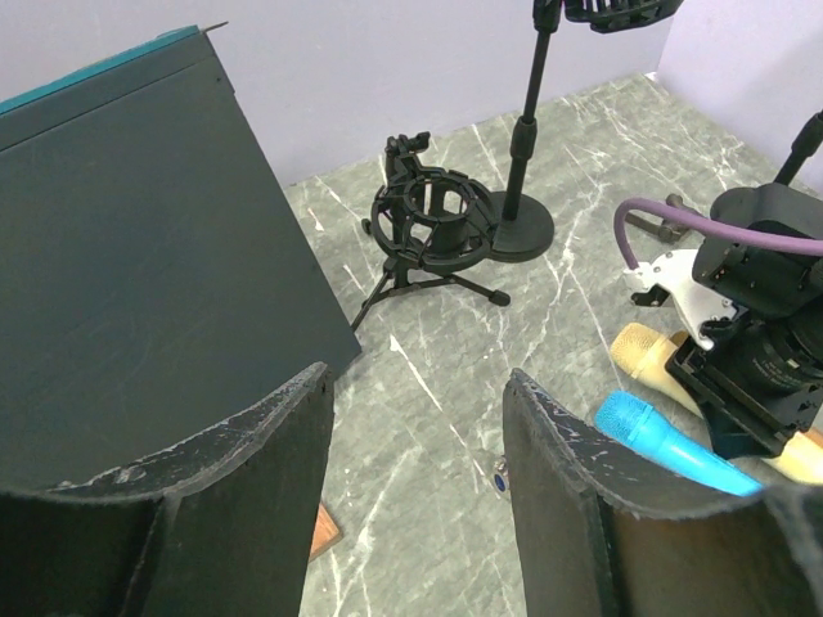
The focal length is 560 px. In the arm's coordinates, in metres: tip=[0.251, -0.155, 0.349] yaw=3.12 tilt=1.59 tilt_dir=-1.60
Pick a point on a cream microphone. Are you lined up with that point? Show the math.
Cream microphone: at (815, 462)
Where the gripper would land if lowered straight down: below the picture
Error right in the picture ~ 0.310 m
Error up in the picture ~ 0.107 m
Picture right, in the arm's axes = (cos(yaw), sin(yaw)) = (cos(3.12), sin(3.12)) = (-1.000, 0.022)
Picture up, in the arm's axes = (-sin(yaw), cos(yaw)) = (-0.022, -1.000)
Move = error right * picture right + error up * picture up = 0.310 * (-1.000, 0.022) + 0.107 * (-0.022, -1.000) = (-0.312, -0.100) m
New position = tip + move = (0.251, -0.155) + (-0.312, -0.100) = (-0.061, -0.255) m
Distance to move = sqrt((-0.312)**2 + (-0.100)**2) = 0.328 m
Lined up (within 0.02 m)? 0.328 >= 0.02, so no
